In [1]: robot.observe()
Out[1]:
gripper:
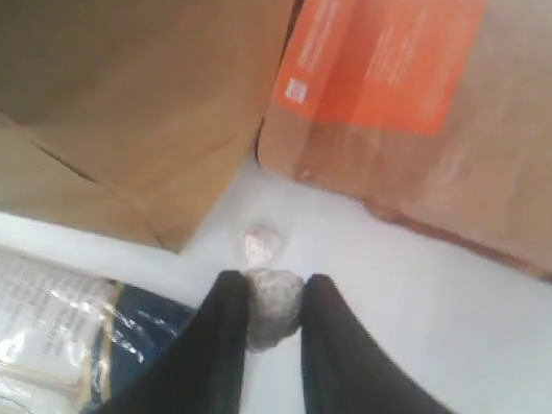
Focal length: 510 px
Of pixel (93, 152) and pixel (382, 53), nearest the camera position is pixel (93, 152).
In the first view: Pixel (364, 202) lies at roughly 9 inches from the camera.
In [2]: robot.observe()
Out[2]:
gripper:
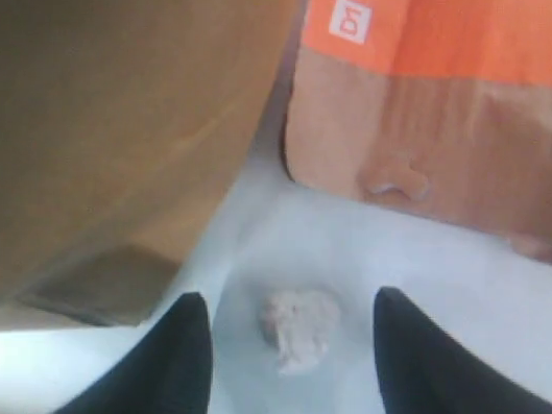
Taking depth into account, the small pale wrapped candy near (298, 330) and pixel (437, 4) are 3 inches apart.
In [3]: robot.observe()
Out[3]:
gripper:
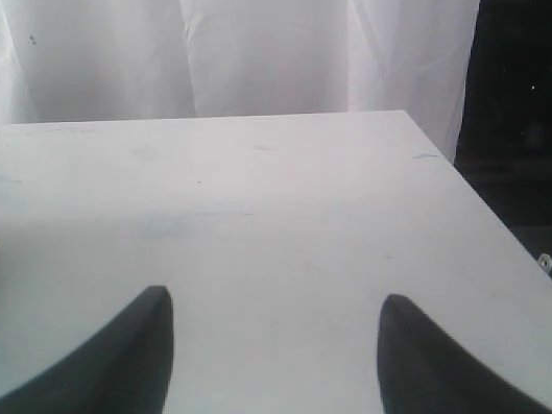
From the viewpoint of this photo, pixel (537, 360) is 13 inches away.
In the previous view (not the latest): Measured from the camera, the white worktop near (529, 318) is 5 inches away.
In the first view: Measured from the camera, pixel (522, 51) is 8 inches away.
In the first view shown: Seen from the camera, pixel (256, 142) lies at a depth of 10 inches.
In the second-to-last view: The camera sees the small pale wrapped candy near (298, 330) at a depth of 5 inches.
